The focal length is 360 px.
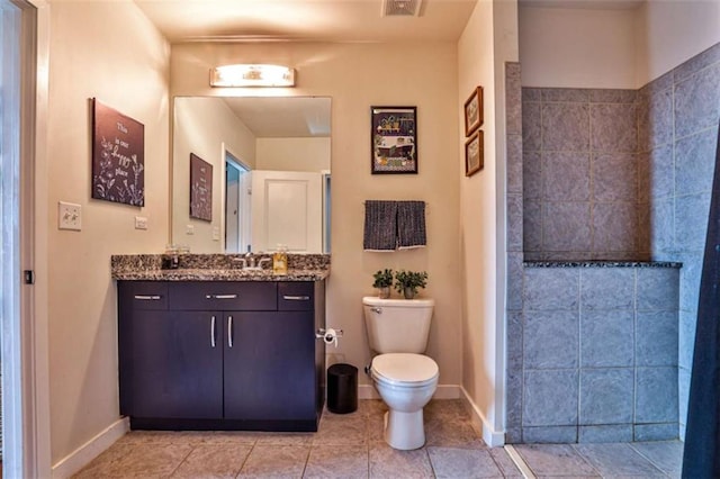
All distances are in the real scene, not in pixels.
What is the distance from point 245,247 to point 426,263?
123 cm

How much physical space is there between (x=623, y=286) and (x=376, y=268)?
1.37m

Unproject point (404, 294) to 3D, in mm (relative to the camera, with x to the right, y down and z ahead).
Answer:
(286, 351, 2350)

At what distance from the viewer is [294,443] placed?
1.87 metres

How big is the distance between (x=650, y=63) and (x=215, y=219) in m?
2.80

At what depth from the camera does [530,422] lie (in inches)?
72.1

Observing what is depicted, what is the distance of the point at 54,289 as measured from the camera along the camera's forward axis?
5.05 ft

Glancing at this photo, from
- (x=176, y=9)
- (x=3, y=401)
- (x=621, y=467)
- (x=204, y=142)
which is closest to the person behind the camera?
(x=3, y=401)

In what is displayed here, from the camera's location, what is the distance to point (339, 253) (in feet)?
8.09

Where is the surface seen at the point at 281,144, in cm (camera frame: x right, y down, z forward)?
(-53, -65, 249)

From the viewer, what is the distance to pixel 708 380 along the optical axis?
1318 mm

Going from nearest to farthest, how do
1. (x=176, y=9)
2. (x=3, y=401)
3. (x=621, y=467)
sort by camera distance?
(x=3, y=401), (x=621, y=467), (x=176, y=9)

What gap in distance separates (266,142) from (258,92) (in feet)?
1.10

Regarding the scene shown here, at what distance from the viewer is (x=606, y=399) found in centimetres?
184

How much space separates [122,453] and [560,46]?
320 centimetres

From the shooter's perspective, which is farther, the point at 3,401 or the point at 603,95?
the point at 603,95

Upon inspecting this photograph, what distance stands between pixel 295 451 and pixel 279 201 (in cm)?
149

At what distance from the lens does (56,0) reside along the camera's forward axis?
1.55m

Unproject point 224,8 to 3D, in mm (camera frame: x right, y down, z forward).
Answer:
(-783, -1336, 2107)

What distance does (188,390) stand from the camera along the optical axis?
76.5 inches

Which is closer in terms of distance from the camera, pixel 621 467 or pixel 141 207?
pixel 621 467

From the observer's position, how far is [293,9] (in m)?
2.11

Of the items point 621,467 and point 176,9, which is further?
point 176,9
